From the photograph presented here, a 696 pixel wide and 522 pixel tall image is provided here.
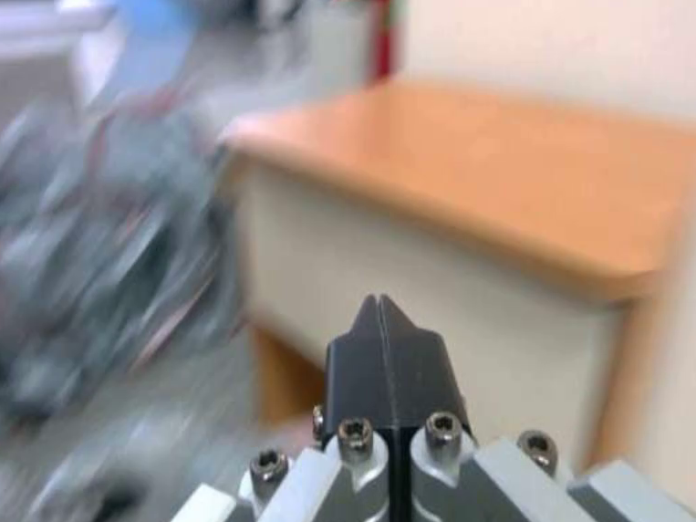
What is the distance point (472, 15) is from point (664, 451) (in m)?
0.54

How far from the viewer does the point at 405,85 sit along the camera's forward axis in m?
0.66

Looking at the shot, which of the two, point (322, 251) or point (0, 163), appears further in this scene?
point (0, 163)

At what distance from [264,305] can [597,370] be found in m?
0.36

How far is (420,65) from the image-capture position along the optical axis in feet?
2.29

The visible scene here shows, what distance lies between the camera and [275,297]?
1.684 feet

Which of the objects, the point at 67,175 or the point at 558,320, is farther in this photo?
the point at 67,175

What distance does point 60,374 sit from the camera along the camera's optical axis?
775 millimetres

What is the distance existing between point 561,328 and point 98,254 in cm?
87.5

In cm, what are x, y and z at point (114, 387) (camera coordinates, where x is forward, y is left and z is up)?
(85.3, 45.4, -18.4)

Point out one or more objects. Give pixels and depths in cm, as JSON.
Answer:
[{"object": "table", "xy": [493, 160], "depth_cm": 40.5}]

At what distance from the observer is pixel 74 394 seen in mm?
803

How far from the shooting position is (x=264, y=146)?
1.431 ft

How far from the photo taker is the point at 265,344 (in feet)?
1.88

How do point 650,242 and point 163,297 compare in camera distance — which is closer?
point 650,242

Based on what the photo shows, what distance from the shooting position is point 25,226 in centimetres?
80.9

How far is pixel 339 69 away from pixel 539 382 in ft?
2.94

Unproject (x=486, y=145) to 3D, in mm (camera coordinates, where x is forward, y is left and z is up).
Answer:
(439, -136, 85)
